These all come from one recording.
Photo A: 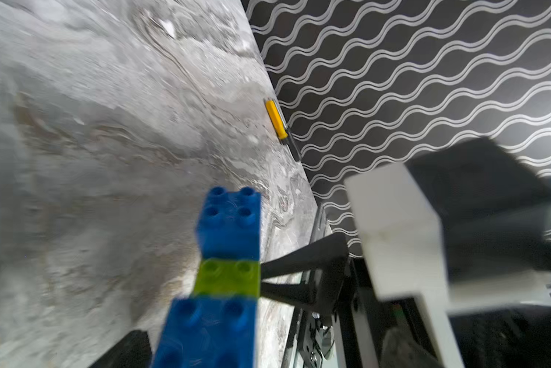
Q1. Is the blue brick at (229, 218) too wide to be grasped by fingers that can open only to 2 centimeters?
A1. Yes

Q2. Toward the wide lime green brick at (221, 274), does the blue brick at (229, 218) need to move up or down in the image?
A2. down

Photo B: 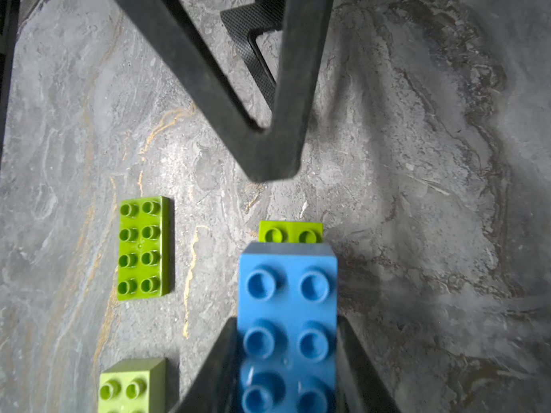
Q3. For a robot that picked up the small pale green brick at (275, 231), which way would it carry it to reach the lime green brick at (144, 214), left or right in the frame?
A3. left

